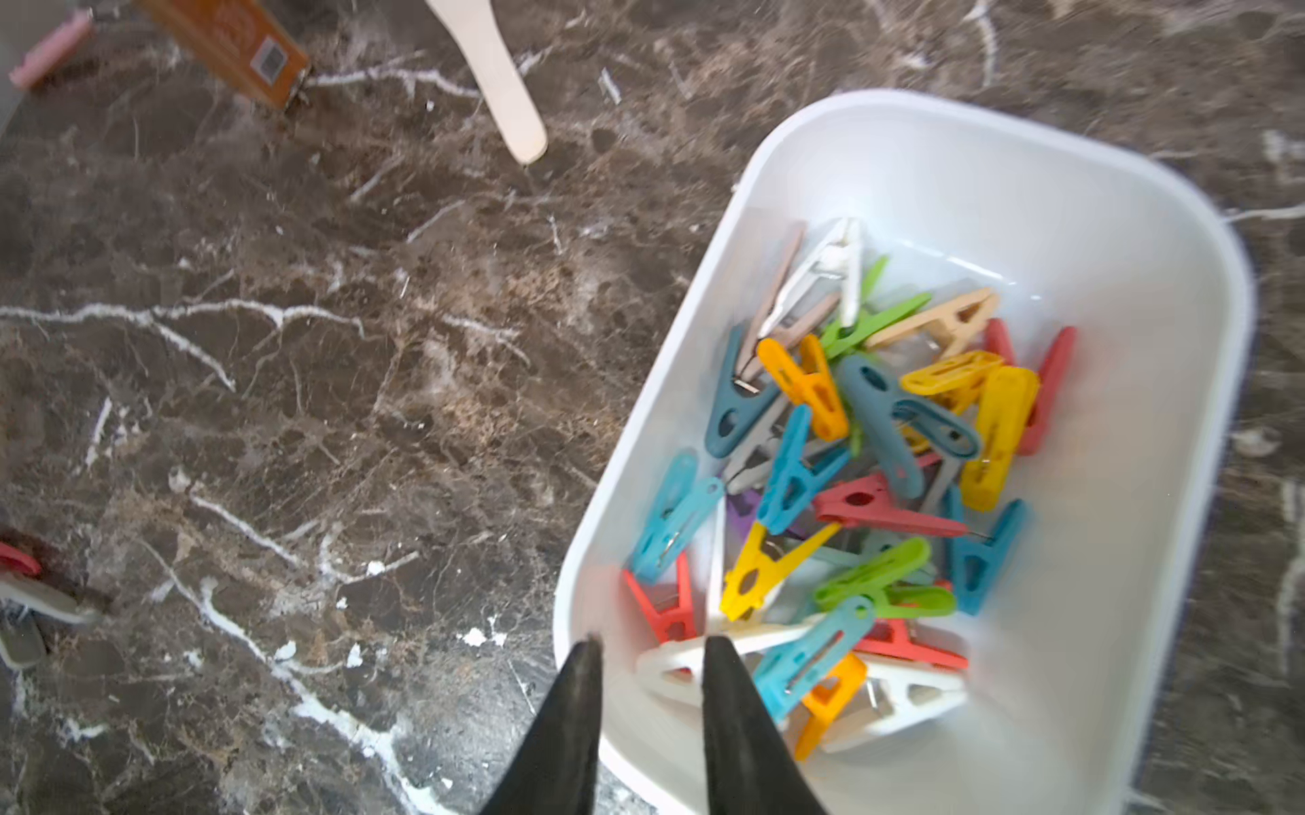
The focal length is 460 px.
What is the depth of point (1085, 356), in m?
0.192
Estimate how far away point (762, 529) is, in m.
0.185
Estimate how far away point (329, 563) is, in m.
0.238
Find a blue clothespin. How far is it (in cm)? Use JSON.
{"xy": [686, 499], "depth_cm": 19.3}
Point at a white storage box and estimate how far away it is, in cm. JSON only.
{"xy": [989, 199], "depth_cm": 18.7}
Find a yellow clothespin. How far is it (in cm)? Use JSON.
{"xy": [1013, 383], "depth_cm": 17.6}
